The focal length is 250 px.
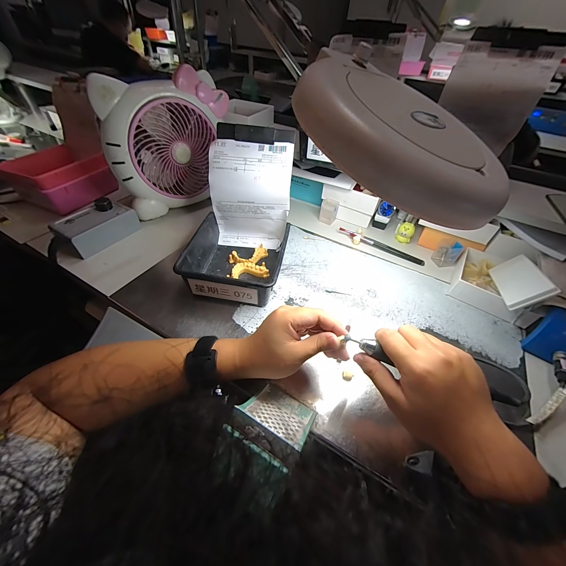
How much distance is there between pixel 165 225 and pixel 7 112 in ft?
3.765

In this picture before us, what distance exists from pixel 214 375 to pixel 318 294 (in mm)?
234

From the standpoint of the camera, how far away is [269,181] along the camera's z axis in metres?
0.446

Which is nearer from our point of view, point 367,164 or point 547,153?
point 367,164

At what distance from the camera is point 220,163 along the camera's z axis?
44.7cm

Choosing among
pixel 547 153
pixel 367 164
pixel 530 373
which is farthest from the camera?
pixel 547 153

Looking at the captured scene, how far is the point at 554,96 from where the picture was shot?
1365 millimetres

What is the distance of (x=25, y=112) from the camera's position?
1.144 meters

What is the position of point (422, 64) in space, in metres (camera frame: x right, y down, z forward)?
(0.916, -1.434, 1.641)

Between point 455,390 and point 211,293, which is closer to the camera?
point 455,390

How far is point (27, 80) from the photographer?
1.082 meters

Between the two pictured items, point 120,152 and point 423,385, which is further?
point 120,152

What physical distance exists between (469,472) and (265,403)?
0.201 meters

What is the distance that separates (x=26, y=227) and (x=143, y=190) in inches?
13.17

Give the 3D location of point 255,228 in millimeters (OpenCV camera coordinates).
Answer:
(-56, -112, 519)

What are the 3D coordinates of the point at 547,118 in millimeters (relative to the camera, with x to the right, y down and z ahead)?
(1420, -885, 1341)

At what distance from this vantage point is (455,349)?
250 millimetres

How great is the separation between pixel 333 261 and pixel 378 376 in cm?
29.5

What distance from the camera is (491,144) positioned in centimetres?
49.2

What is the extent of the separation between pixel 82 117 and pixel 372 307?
843 millimetres

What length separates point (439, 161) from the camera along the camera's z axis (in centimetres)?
18.2

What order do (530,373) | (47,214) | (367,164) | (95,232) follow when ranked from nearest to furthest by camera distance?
1. (367,164)
2. (530,373)
3. (95,232)
4. (47,214)

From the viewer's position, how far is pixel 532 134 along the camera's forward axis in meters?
1.043
